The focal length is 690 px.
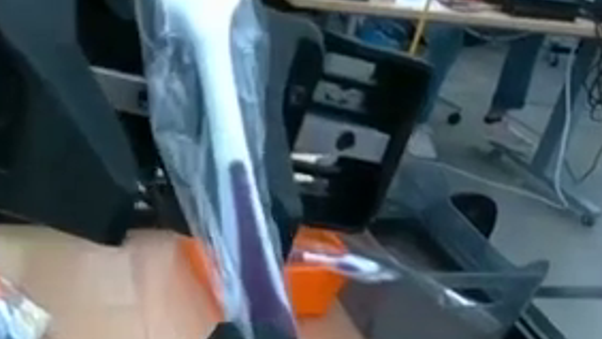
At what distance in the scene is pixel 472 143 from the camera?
356.8cm

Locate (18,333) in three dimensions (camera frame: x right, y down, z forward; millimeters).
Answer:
(-194, 113, 443)

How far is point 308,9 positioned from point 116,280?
5.735ft

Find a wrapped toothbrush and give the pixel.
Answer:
(206, 99)

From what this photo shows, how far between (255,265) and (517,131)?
12.013 ft

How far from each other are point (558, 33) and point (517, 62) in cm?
88.3

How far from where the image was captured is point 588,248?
111.37 inches

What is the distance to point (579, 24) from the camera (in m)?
2.618

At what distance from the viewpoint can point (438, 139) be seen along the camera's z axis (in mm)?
3540

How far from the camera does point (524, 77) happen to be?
3.485 metres

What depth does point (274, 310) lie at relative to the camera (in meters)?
0.105

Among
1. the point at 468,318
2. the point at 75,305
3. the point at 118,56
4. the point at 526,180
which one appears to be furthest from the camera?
the point at 526,180

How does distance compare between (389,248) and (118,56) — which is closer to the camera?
(118,56)

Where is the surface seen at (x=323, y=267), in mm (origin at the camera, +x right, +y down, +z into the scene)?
(15, 75, 529)

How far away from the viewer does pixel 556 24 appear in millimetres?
2566

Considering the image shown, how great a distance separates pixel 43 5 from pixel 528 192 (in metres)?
3.231

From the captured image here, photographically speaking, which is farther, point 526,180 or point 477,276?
point 526,180

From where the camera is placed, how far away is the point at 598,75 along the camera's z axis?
3.144 meters
